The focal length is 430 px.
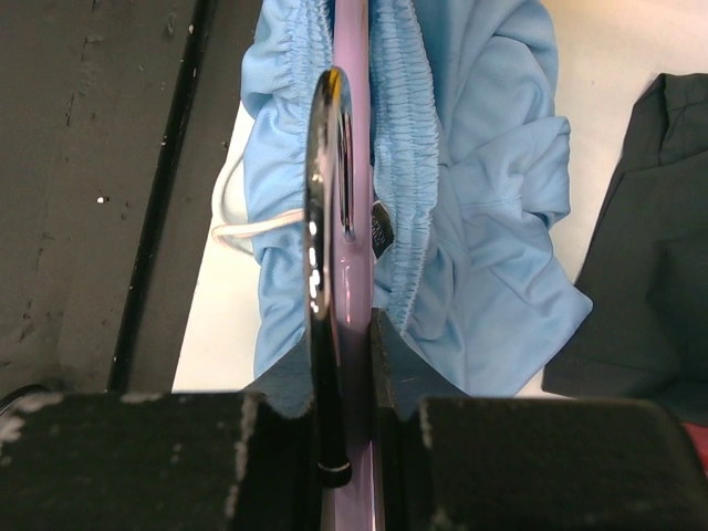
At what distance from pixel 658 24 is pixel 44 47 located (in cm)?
43.8

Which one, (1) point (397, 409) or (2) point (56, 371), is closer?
(1) point (397, 409)

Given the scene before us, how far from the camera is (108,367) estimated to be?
30.2 centimetres

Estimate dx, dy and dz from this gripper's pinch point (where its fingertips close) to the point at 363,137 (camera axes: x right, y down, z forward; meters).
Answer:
(0.003, -0.062, 0.000)

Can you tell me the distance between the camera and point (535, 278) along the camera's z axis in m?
0.318

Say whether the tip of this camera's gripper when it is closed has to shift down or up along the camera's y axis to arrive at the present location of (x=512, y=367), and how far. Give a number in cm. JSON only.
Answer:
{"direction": "down", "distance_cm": 6.0}

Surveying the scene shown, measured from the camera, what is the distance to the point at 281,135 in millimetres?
285

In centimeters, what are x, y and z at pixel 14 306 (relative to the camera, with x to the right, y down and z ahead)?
(-23.1, 2.6, 28.8)

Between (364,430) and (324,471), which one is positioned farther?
(364,430)

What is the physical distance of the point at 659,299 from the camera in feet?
1.054

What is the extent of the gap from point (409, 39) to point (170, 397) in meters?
0.214

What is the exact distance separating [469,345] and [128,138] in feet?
0.930

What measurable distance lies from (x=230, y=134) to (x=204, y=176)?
35 millimetres

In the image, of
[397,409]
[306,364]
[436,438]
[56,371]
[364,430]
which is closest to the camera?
[436,438]

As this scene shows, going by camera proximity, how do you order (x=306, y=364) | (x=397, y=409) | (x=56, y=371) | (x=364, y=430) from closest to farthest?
(x=397, y=409), (x=306, y=364), (x=364, y=430), (x=56, y=371)

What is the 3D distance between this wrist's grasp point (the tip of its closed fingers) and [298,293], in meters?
0.152

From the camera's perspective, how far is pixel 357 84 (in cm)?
15.2

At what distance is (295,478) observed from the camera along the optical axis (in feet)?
0.190

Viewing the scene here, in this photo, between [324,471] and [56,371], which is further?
[56,371]

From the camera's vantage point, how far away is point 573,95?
1.072 ft

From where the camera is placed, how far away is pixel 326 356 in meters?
0.085

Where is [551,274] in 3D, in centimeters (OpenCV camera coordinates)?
(14.3, 0.5, 32.0)

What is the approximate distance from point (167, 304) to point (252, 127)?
0.139m

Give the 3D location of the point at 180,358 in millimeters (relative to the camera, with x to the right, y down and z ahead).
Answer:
(-128, 66, 311)

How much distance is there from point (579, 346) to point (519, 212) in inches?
4.92

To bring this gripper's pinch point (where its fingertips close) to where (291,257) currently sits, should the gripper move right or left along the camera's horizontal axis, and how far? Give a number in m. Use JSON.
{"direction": "left", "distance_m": 0.045}

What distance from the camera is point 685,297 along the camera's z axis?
0.301 m
